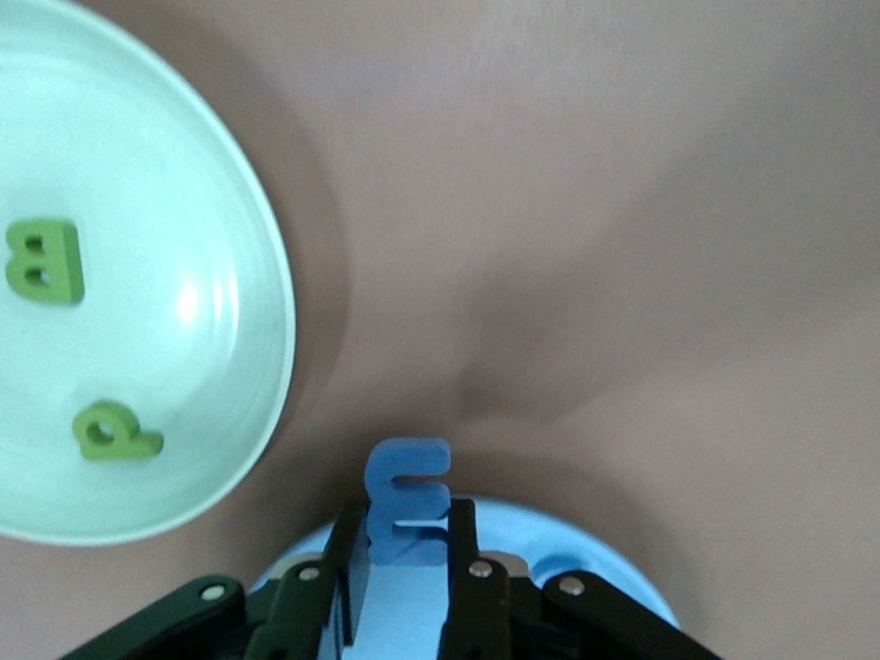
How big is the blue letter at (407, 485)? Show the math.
Physical span: about 3.8 cm
Opposite edges: (407, 437), (407, 565)
Apparent span = 565 - 437 = 128 px
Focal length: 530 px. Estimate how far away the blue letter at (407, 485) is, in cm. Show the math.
Distance from the camera = focal length * physical span / apparent span = 530 * 3.8 / 128 = 15.7 cm
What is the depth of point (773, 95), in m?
0.178
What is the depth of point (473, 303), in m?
0.204
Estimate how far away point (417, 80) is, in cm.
18.3
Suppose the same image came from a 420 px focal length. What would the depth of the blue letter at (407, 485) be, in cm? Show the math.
Distance from the camera = focal length * physical span / apparent span = 420 * 3.8 / 128 = 12.5 cm
